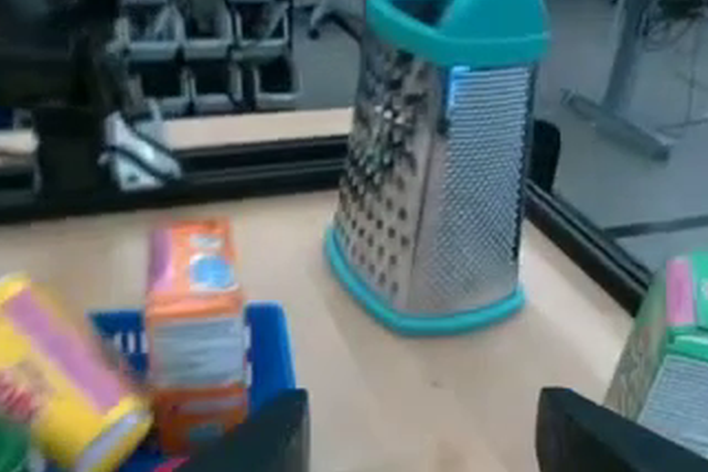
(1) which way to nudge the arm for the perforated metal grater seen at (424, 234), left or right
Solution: right
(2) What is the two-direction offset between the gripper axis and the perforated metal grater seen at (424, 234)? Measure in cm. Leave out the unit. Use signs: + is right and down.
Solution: (3.3, 6.3)
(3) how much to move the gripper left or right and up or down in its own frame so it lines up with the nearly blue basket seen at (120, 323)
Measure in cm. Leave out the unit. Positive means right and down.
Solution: (-13.5, 9.0)
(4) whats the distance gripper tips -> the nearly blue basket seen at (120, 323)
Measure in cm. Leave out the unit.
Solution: 30.4
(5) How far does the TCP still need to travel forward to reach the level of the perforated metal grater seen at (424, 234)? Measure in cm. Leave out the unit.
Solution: 33.4
